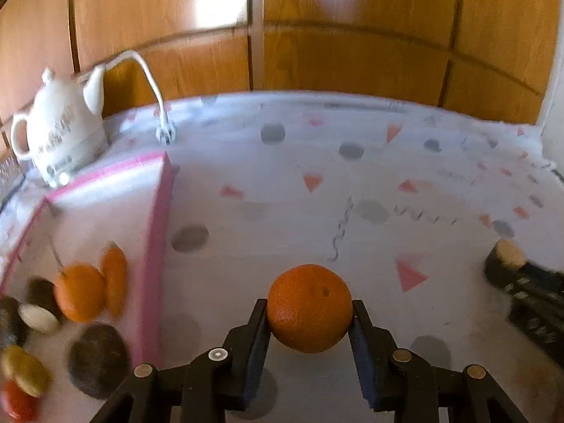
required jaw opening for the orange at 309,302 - 35mm.
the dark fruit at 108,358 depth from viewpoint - 87mm.
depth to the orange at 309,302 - 95mm.
